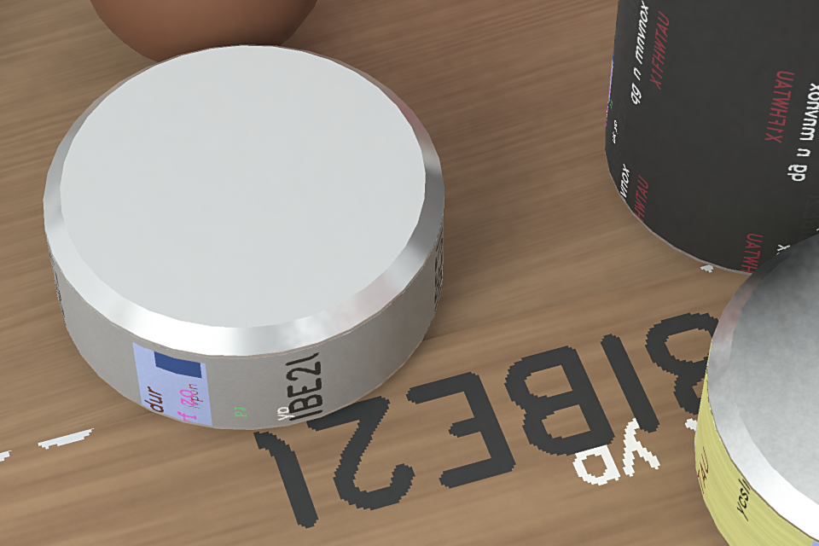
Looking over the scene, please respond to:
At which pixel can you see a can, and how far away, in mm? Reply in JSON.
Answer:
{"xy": [246, 235], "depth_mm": 497}

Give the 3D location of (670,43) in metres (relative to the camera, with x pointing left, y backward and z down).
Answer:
(-0.053, -0.489, -0.047)

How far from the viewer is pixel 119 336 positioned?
19.35 inches

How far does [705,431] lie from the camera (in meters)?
0.484

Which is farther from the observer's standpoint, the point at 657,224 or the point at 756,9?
the point at 657,224

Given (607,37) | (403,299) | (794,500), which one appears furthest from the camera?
(607,37)

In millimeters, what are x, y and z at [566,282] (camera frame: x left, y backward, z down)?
(-35, -535, 2)

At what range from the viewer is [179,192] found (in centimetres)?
50.4

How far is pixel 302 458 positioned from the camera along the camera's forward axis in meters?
0.506

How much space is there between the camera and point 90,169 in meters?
0.508

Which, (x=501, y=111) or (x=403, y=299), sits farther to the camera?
(x=501, y=111)

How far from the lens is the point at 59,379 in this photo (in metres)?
0.519

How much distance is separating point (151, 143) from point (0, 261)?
0.052 metres

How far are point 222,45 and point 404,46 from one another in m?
0.054

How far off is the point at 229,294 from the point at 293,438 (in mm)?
39

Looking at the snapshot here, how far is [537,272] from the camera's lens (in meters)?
0.537

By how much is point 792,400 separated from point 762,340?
15mm

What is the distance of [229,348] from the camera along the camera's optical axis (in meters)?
0.484
